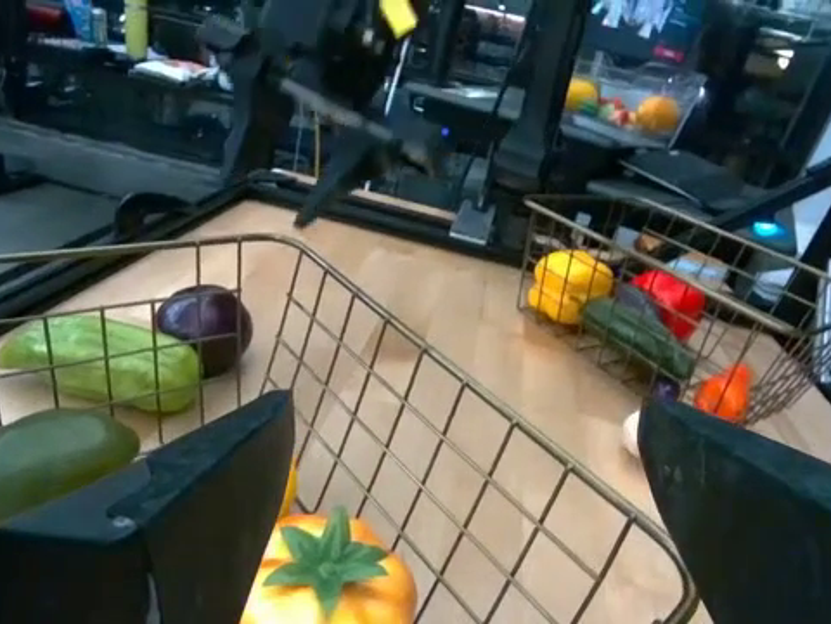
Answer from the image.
Input: nearest to the jaws — the orange-yellow tomato at (378,598) or the green avocado at (59,449)?
Output: orange-yellow tomato
